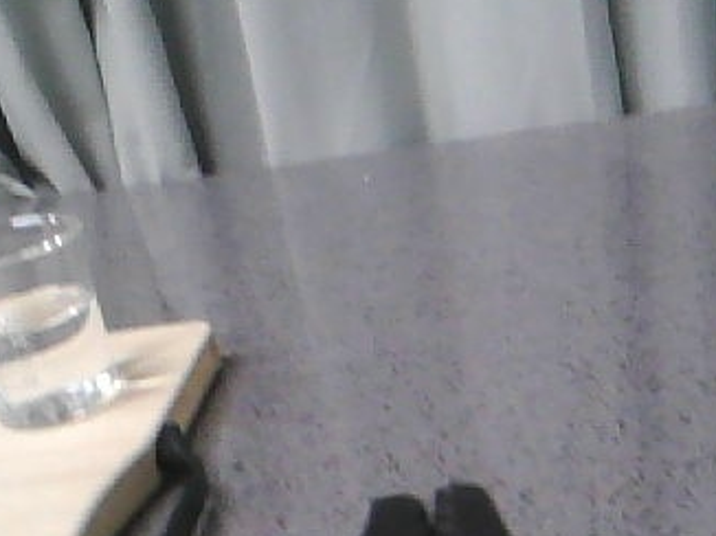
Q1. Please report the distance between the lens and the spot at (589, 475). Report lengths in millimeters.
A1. I'd say 312 mm.

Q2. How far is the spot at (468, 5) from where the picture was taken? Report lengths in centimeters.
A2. 71.3 cm, roughly.

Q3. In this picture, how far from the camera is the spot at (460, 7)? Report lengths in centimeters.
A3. Approximately 71.5 cm.

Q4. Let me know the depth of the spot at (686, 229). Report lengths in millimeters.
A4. 489 mm or so.

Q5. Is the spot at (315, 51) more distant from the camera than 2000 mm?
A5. No

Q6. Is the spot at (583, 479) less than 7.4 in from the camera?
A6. No

